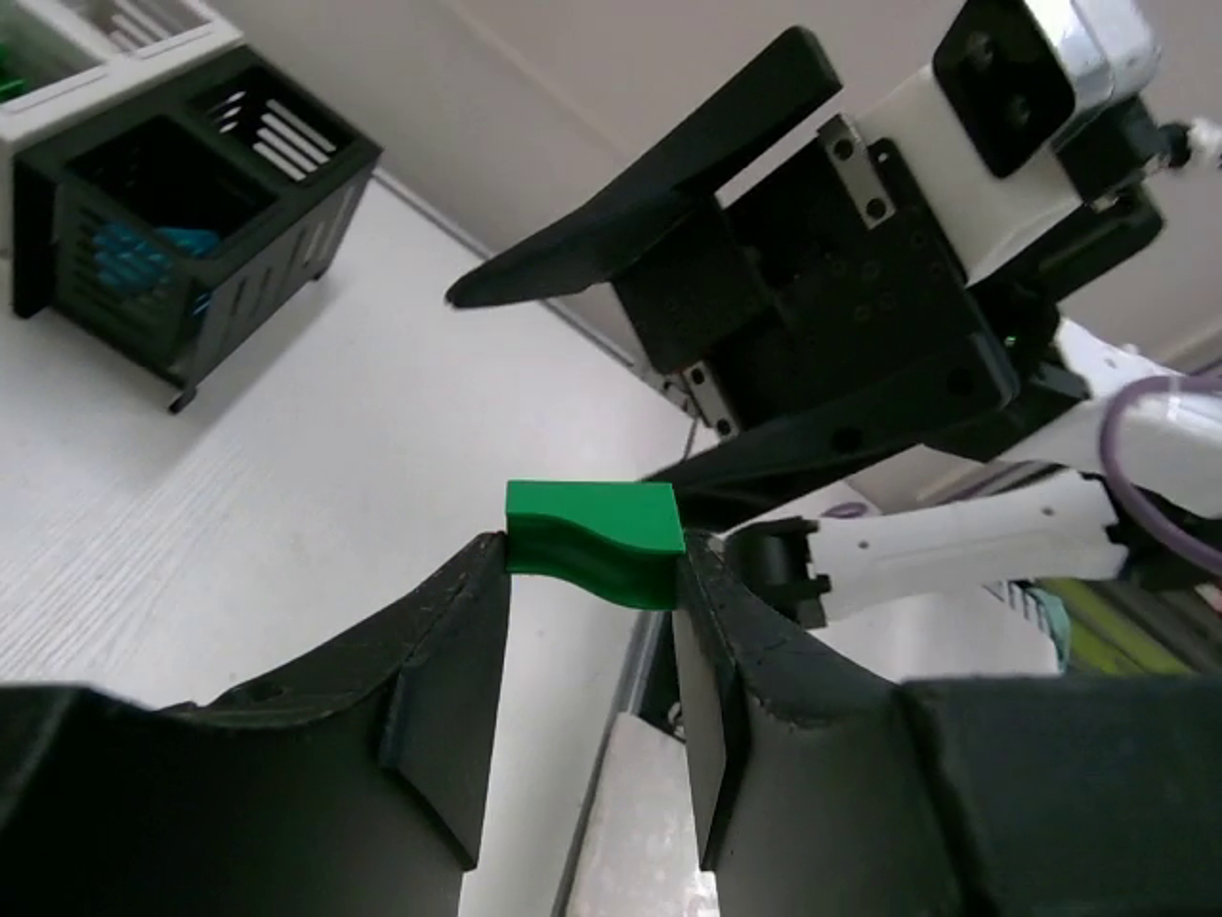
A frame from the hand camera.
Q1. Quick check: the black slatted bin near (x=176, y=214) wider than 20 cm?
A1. no

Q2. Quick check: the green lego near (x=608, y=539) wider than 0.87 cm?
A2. yes

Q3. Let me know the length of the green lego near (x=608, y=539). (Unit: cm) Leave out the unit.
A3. 3.3

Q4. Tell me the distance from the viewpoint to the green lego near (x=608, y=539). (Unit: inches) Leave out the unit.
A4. 5.3

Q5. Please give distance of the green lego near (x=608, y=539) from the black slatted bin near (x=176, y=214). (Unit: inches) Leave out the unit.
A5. 18.6

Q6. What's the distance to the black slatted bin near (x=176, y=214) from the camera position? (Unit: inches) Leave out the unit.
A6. 18.6

